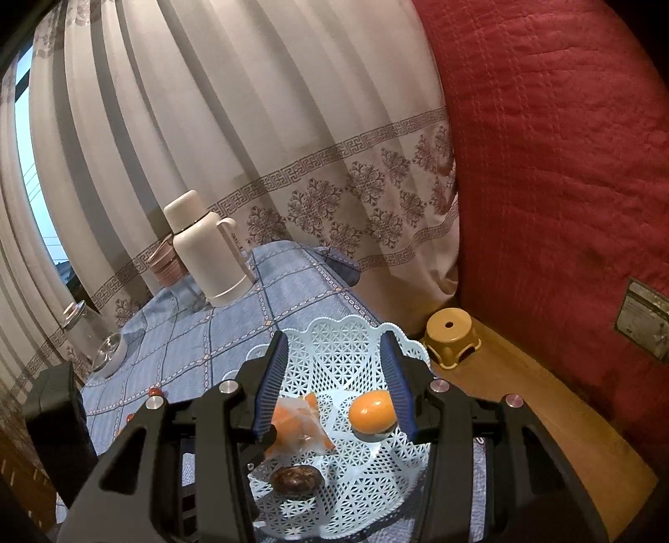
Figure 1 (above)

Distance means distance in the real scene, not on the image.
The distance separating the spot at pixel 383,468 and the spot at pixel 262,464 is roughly 113 mm.
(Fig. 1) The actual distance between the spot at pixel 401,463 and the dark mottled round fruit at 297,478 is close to 80 mm.
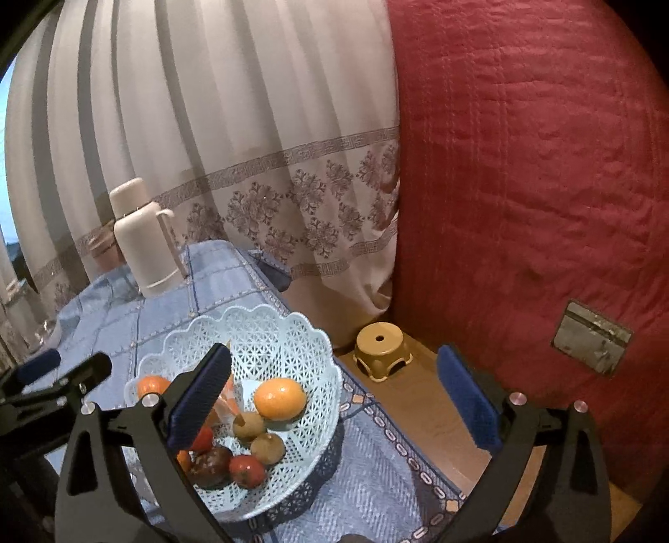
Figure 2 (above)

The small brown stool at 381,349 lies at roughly 997 mm from the camera.
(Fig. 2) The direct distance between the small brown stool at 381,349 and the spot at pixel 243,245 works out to 662 mm.
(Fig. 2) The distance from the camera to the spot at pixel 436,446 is 699 mm.
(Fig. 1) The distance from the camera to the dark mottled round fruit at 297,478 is 149 mm.
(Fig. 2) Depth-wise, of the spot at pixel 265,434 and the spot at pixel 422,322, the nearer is the spot at pixel 265,434.
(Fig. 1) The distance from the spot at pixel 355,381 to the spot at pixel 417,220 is 751 mm.
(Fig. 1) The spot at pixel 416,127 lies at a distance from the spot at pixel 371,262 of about 515 mm.
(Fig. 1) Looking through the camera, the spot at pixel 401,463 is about 145 mm away.
